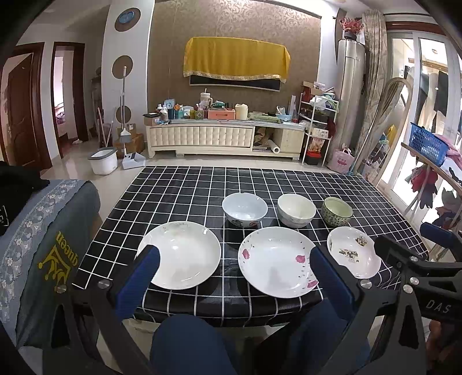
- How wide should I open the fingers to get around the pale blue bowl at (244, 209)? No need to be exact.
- 11 centimetres.
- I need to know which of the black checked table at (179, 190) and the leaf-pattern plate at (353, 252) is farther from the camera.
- The black checked table.
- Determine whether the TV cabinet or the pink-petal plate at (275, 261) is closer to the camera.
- The pink-petal plate.
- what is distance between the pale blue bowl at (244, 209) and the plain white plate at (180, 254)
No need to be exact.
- 21 centimetres.
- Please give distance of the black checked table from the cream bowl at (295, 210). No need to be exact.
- 37 centimetres.
